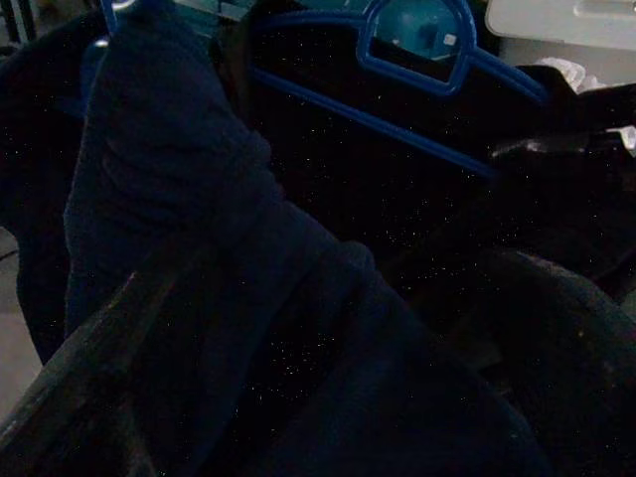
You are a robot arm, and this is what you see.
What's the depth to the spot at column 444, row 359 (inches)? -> 4.1
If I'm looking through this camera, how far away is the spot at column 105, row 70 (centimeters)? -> 9.3
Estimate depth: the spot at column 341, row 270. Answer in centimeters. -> 10.9
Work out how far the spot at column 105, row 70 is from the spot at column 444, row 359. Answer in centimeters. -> 10.8
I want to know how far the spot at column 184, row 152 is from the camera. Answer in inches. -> 3.8
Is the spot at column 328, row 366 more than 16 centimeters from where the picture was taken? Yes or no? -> no
